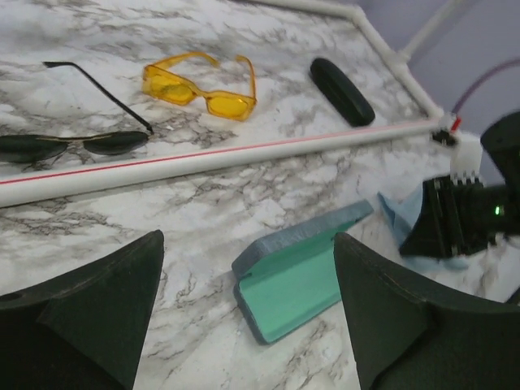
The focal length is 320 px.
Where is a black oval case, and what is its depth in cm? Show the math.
Pixel: (341, 88)
Opposite edges: (313, 59), (368, 125)
Size in pixels = √((368 - 313)² + (125 - 59)²) = 86 px
Real size ≈ 15.7 cm
Depth = focal length · real size / size in pixels = 320 · 15.7 / 86 = 58.4 cm
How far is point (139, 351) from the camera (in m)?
0.119
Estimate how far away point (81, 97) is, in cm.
36.2
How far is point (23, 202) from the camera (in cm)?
27.3
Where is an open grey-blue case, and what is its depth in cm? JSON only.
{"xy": [305, 272], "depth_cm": 36.9}
